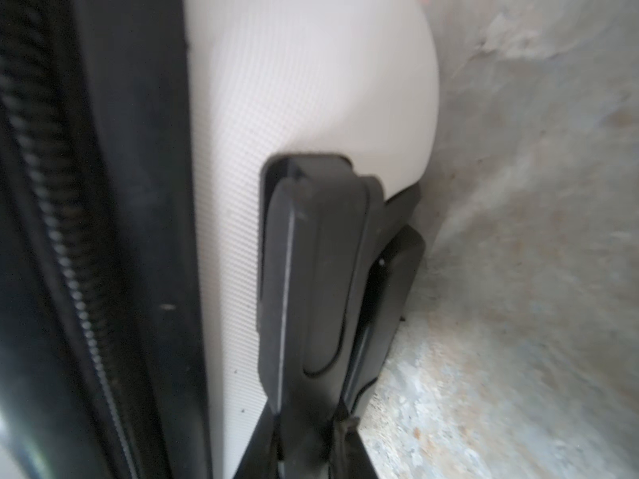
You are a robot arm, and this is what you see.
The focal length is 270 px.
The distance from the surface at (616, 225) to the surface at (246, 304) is 8.9cm.
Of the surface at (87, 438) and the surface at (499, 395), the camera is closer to the surface at (87, 438).
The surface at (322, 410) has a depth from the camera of 6.8cm.
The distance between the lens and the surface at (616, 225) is 6.9cm.
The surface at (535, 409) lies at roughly 8.4cm from the camera.
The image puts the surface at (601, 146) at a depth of 7.0cm.
